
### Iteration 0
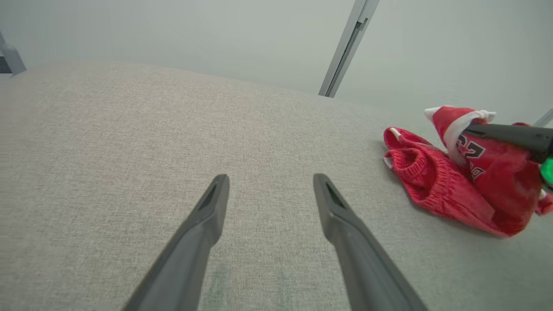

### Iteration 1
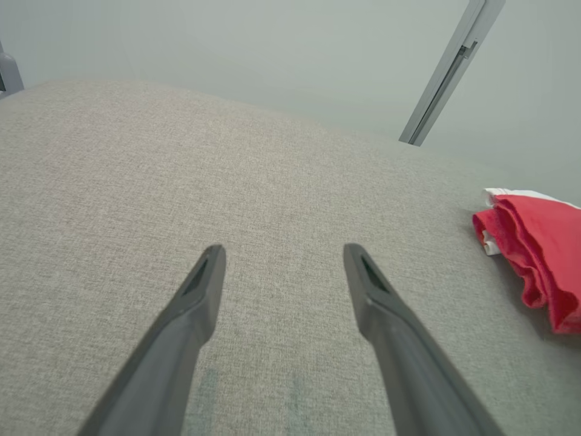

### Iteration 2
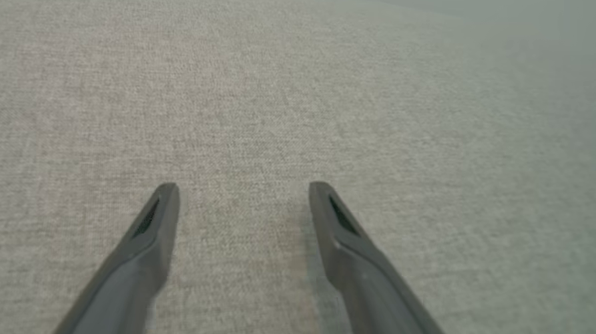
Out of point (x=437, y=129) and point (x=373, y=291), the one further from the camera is point (x=437, y=129).
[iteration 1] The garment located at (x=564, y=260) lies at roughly 0.24 metres from the camera.
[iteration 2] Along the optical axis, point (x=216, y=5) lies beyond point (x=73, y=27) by 0.06 metres.
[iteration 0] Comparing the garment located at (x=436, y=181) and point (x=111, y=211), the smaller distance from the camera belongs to point (x=111, y=211).
